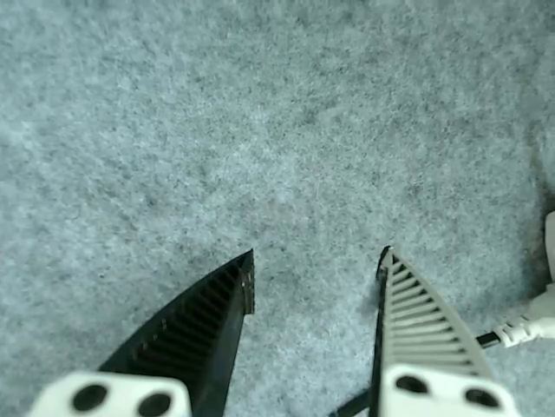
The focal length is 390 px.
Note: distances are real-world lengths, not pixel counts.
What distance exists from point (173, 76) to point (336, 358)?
4.78 inches

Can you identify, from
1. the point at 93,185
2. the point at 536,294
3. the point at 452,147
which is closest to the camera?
the point at 93,185

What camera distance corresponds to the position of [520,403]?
0.189 metres

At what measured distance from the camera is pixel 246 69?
0.125 meters

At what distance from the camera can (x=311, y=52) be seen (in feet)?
0.420

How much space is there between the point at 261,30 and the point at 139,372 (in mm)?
102

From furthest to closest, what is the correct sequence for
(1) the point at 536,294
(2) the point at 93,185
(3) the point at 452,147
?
(1) the point at 536,294
(3) the point at 452,147
(2) the point at 93,185

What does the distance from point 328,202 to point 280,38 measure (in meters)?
0.057

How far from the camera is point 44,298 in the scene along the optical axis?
129 mm

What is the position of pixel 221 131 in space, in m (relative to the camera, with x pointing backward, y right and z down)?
(-0.128, -0.018, -0.025)

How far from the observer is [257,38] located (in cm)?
12.4

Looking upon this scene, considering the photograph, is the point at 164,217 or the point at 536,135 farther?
the point at 536,135

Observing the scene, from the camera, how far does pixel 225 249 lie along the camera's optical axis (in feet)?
0.451

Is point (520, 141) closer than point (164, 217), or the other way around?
point (164, 217)

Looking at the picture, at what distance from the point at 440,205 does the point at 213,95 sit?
94 mm

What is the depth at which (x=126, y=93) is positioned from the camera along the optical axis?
12.0cm

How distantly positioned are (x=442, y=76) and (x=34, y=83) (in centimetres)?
13.2

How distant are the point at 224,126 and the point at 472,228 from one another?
0.106 metres

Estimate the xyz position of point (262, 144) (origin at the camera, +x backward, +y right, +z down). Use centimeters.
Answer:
(-13.2, -0.5, -2.2)

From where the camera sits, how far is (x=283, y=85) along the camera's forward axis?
129 mm

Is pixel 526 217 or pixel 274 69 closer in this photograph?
pixel 274 69

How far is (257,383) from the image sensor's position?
15.3cm

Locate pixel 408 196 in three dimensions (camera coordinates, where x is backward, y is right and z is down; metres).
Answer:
(-0.148, 0.049, -0.005)
